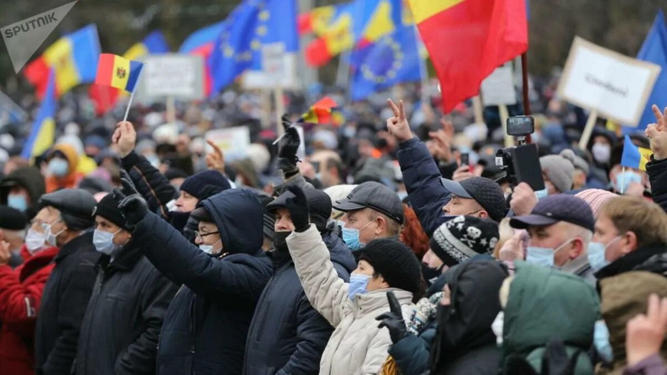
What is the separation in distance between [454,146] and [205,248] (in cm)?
911

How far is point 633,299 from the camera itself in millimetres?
8711

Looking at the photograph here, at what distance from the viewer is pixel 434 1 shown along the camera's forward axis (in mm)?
15359

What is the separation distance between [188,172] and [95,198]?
13.7 ft

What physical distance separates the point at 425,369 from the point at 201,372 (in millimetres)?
3547

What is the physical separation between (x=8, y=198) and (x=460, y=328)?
1291 centimetres

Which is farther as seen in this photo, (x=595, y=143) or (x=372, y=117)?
(x=372, y=117)

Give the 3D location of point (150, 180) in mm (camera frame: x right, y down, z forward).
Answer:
(-1197, -47, 17141)

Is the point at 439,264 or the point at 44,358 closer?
the point at 439,264

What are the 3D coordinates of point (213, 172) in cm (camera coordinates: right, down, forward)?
(-75, -9, 1639)

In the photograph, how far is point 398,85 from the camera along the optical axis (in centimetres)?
7075

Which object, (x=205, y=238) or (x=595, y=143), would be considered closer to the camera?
(x=205, y=238)

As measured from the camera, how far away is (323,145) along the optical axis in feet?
106

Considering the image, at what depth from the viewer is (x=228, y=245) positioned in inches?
548

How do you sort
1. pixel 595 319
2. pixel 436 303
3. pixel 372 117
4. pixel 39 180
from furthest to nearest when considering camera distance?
pixel 372 117, pixel 39 180, pixel 436 303, pixel 595 319

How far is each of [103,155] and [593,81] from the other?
6.91m

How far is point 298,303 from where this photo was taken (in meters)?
12.7

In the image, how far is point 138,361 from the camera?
47.6ft

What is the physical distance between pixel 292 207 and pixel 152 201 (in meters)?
5.21

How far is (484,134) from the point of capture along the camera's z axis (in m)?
28.9

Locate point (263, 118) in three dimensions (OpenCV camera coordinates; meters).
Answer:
(-1.55, -1.52, 57.78)

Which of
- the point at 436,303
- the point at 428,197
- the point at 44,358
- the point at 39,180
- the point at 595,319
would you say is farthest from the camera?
the point at 39,180

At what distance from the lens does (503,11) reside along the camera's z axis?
14.4 m
